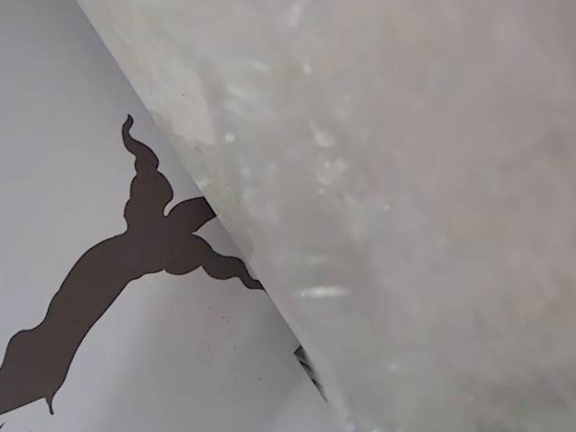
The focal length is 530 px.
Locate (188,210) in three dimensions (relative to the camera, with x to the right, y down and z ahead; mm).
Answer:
(-106, -9, 681)

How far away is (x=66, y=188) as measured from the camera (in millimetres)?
639

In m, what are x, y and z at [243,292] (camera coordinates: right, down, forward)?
(-0.047, 0.086, 0.711)

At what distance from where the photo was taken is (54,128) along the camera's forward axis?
2.073 feet

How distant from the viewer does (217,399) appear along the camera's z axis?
27.90 inches

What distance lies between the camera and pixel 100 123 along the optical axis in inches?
25.39

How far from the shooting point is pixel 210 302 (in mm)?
699

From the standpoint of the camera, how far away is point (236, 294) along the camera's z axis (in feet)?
2.33

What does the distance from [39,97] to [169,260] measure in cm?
20.3

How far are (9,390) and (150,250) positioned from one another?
17.0 centimetres

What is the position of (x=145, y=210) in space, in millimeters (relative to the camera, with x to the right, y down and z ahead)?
(-147, -9, 665)

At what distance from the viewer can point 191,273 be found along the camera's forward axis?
68.7cm

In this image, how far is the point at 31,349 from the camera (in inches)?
25.07

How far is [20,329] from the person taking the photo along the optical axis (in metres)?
0.63

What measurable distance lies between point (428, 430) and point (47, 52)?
0.51 meters

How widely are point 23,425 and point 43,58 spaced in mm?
342
